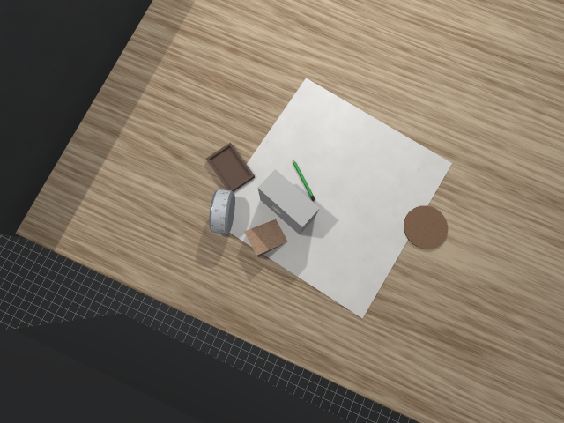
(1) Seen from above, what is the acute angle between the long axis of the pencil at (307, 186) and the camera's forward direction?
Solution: 28°.
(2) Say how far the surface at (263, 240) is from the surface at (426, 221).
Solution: 339 millimeters.
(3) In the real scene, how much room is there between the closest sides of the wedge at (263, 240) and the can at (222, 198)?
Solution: 30 millimeters.
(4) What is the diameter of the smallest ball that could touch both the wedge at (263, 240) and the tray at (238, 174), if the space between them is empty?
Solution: 92 millimeters.
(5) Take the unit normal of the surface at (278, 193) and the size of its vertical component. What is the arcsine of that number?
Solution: 90°.
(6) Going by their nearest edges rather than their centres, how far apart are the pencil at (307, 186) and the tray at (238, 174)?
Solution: 86 millimeters.
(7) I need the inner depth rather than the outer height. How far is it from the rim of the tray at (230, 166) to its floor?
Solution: 8 millimeters.
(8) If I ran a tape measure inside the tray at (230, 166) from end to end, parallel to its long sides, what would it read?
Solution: 80 millimeters.
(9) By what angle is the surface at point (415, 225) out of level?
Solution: 0°.
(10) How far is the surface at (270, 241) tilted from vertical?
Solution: 57°.
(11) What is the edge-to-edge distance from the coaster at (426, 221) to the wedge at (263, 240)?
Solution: 240 millimeters.
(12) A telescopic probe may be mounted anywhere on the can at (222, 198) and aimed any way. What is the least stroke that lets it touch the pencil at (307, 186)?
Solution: 143 millimeters.
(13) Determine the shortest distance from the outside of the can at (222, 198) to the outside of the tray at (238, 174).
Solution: 13 millimeters.
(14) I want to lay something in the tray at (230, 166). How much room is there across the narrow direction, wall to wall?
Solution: 52 millimeters.
